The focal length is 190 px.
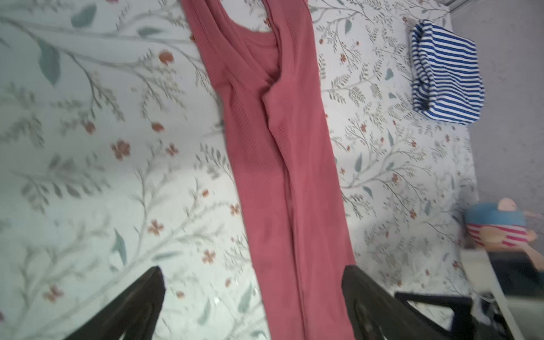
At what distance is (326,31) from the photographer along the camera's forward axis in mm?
308

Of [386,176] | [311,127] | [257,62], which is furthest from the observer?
[386,176]

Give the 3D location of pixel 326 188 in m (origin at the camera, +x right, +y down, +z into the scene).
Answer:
(0.101, 0.028, 0.276)

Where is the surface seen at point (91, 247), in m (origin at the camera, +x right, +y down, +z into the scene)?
(-0.147, 0.066, 0.170)

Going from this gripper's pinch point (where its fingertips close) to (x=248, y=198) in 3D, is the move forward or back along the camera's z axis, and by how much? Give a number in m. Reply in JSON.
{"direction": "forward", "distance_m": 0.134}

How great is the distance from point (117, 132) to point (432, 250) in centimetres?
54.7

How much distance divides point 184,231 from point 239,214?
0.06 m

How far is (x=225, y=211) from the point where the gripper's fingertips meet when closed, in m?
0.13

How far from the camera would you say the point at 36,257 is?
0.15 m

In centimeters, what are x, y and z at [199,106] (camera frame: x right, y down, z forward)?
(-6.5, -6.6, 21.7)

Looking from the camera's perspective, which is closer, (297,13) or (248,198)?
(248,198)

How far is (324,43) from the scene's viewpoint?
0.30 m

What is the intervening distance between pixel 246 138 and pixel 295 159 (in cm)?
7.5

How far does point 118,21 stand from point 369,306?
11.36 inches

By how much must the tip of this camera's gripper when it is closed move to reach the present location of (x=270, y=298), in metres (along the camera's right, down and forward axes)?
(0.018, 0.098, 0.138)

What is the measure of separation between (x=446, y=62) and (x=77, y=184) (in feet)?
2.02

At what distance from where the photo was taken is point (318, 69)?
0.28 m

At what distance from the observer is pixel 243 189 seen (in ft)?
0.75

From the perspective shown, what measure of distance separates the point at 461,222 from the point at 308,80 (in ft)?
1.55

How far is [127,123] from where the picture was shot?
18.8 cm

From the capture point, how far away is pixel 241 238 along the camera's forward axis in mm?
224

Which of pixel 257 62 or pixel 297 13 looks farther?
pixel 297 13

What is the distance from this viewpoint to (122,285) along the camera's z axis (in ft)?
0.58

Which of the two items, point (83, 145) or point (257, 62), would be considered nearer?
point (83, 145)

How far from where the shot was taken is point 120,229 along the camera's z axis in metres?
0.18

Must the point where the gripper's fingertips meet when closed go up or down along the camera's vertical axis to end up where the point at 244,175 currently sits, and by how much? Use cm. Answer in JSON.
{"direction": "up", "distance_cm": 4.3}

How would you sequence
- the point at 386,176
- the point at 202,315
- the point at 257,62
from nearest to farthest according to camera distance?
the point at 202,315, the point at 257,62, the point at 386,176
